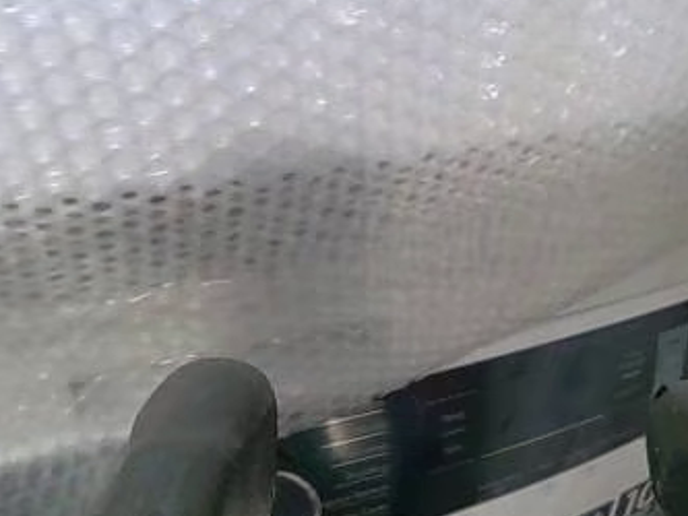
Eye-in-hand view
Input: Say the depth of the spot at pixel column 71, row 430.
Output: 256 mm
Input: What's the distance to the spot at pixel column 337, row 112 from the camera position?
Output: 220 mm
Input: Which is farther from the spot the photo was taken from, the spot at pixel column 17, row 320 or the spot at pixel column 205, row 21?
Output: the spot at pixel column 17, row 320
